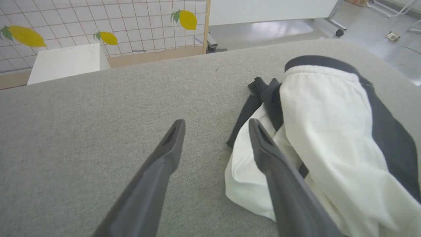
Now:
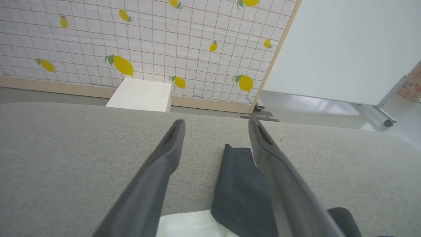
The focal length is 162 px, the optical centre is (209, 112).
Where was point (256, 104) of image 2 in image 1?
[208, 43]
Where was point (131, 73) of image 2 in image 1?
[43, 44]
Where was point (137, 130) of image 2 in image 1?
[27, 107]
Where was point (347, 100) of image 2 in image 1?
[300, 18]
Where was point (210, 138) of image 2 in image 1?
[128, 88]
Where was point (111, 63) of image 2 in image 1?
[10, 38]
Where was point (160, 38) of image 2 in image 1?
out of view
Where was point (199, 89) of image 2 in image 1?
[136, 40]
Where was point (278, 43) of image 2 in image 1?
out of view
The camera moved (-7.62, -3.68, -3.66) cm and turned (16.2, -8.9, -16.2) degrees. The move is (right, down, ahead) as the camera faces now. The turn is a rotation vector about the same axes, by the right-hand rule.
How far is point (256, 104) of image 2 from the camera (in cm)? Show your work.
Same point in image 1: (208, 43)
Lens distortion: small
Corrected for the turn = (208, 43) rotated by (-16.2, 8.9, 16.2) degrees = (244, 97)
Disparity in x = 244 − 256 = -12 px
Pixels from centre = 244 − 209 = 35 px
Depth = (focal length × move right − pixels from centre × move ahead) ÷ disparity = (162 × (-7.62) − 35 × (-3.66)) ÷ (-12) = (-1234.44 − (-128.1)) ÷ (-12) = -1106.34 ÷ (-12) = 92.2 cm
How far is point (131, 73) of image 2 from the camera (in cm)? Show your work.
Same point in image 1: (43, 44)
Lens distortion: too large to triangulate
Depth ≈ 72.8 cm
